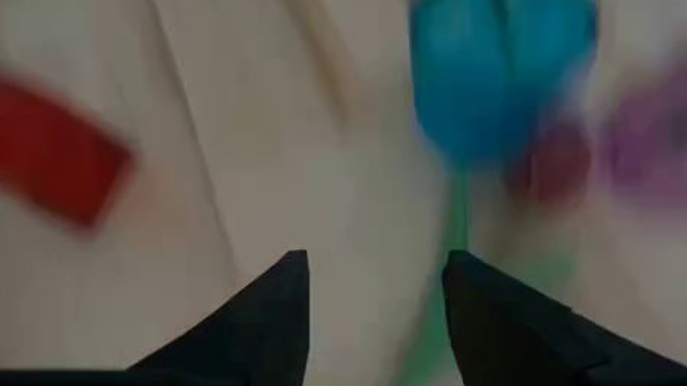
larger camera distance point x=248, y=51 or point x=462, y=5: point x=248, y=51
point x=364, y=86 depth estimate: 26.1 centimeters
depth to point x=96, y=308: 23.3 centimeters
camera depth of point x=253, y=179: 24.9 centimeters
point x=74, y=230 distance from lens: 24.6 centimeters
viewer distance to point x=355, y=75: 26.4 centimeters
3D dist point x=462, y=5 to point x=355, y=75: 10.0 centimeters
point x=74, y=230 distance from point x=364, y=86: 16.8 centimeters
